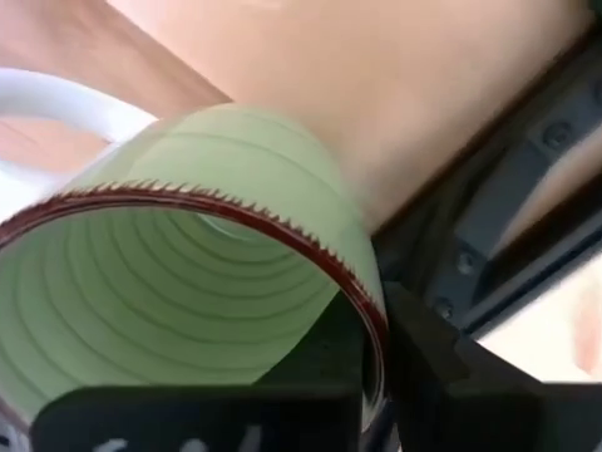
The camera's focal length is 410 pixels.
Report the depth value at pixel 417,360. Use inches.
2.7
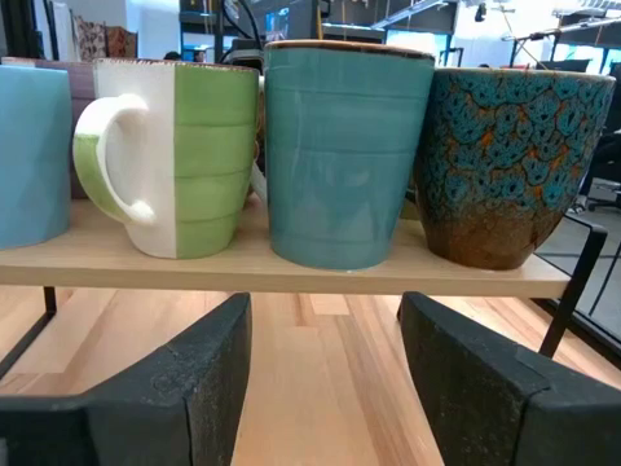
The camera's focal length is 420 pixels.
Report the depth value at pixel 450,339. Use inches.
3.2
